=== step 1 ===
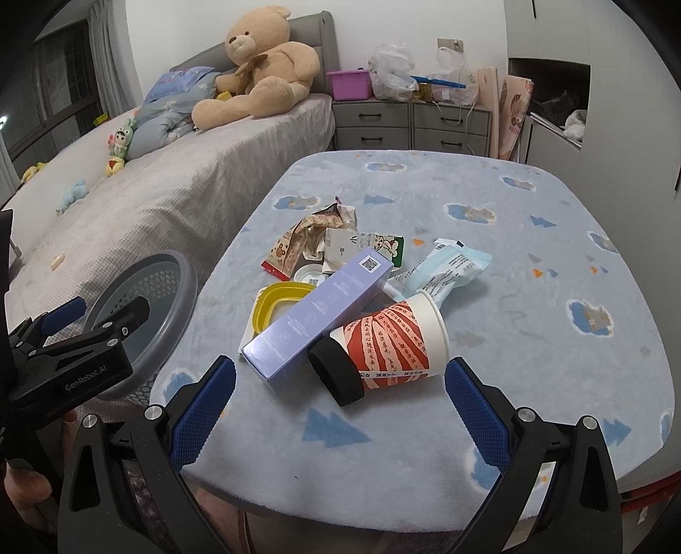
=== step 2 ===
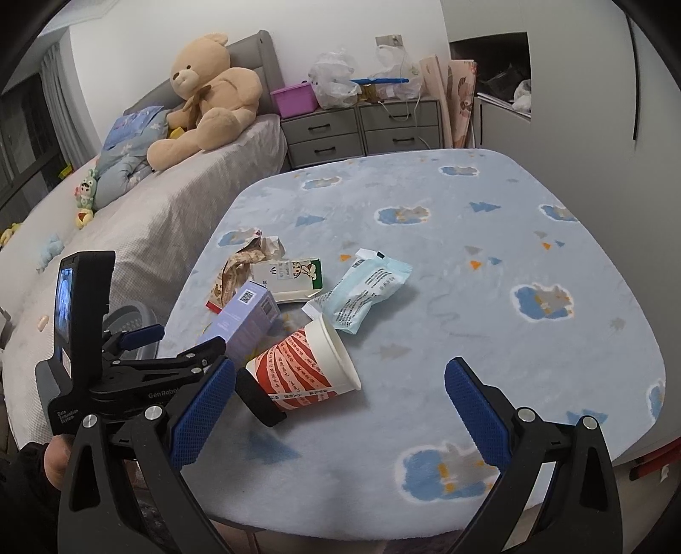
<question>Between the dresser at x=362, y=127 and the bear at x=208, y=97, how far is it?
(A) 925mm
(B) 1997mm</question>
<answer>(A)</answer>
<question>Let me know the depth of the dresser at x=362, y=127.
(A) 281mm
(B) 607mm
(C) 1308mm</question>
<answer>(C)</answer>
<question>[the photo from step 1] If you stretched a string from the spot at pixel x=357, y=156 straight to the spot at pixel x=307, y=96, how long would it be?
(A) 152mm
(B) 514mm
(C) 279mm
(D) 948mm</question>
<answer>(D)</answer>
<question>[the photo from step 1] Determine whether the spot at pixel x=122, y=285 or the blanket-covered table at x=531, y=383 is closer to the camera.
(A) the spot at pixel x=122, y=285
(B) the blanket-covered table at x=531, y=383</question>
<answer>(B)</answer>
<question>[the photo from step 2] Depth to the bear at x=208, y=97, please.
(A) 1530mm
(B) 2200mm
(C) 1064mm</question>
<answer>(C)</answer>
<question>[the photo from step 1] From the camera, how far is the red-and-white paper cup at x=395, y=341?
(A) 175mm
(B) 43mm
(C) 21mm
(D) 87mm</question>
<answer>(A)</answer>
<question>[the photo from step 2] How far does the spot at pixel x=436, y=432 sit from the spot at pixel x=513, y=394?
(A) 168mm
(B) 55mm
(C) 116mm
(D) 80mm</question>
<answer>(D)</answer>
